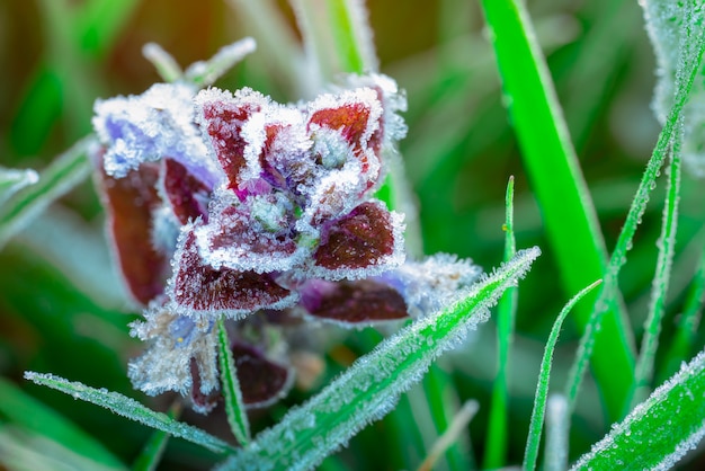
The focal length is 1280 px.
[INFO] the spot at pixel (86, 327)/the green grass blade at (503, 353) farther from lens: the spot at pixel (86, 327)
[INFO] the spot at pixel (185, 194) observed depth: 14.5 centimetres
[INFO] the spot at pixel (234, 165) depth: 13.3 centimetres
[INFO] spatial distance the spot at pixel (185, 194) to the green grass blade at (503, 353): 4.2 centimetres
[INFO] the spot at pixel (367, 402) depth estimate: 13.6 centimetres
